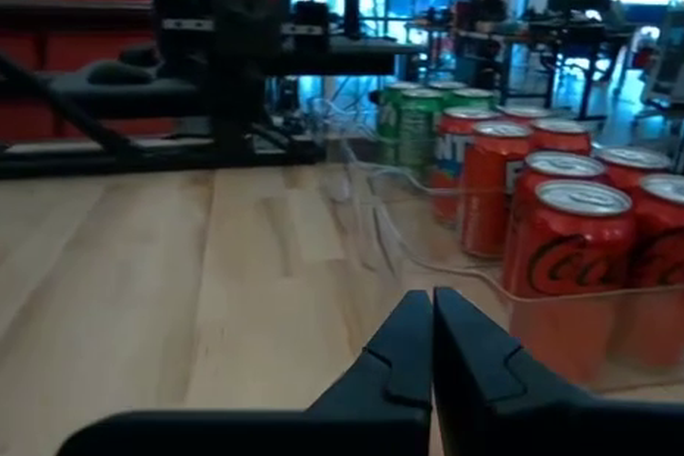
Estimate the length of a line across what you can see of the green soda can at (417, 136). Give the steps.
Actual size ≈ 10.7 cm
Edges: (412, 173), (424, 88)
Size in pixels = sqrt((424 - 412)^2 + (173 - 88)^2) = 86 px
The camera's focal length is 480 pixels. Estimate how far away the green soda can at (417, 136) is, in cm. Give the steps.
Depth = focal length * actual size / size in pixels = 480 * 10.7 / 86 = 59.7 cm
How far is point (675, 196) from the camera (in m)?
0.295
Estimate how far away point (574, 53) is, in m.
4.717
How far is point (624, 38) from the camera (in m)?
4.506
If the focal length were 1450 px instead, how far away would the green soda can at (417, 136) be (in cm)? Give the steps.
Depth = focal length * actual size / size in pixels = 1450 * 10.7 / 86 = 180.4 cm
